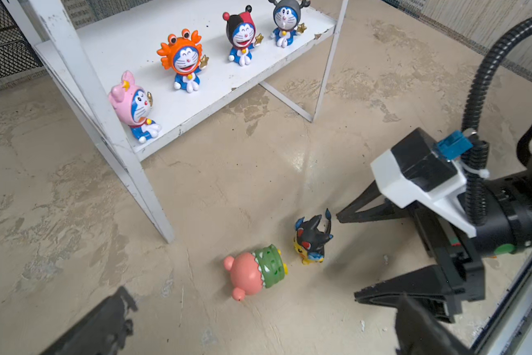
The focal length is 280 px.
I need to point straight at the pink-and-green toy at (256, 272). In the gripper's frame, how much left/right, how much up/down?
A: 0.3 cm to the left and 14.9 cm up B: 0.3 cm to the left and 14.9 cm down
B: 0.3 cm to the left and 14.9 cm down
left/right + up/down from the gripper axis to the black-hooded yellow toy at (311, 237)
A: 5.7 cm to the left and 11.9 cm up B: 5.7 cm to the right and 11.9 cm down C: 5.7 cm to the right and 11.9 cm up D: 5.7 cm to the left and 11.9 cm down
B: 5.7 cm to the right and 11.9 cm down
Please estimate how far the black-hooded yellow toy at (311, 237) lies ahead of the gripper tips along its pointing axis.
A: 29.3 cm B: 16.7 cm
B: 16.7 cm
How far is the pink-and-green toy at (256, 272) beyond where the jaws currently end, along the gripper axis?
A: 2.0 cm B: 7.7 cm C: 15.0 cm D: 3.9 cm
C: 15.0 cm
